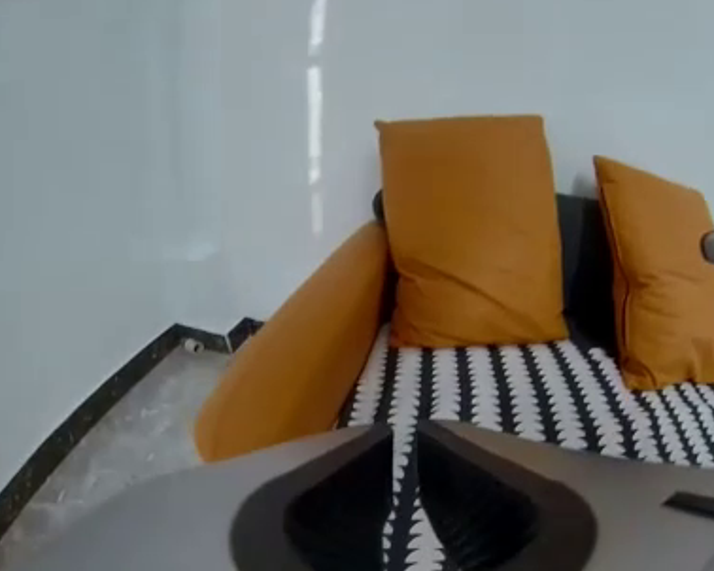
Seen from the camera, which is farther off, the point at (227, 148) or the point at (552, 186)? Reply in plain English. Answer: The point at (227, 148) lies farther out.
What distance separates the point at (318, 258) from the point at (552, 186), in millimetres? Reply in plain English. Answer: I'd say 632mm.
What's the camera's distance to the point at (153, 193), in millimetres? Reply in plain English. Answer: Estimated at 797mm.
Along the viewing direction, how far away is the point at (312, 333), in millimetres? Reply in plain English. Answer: The camera is 342mm from the point at (312, 333).
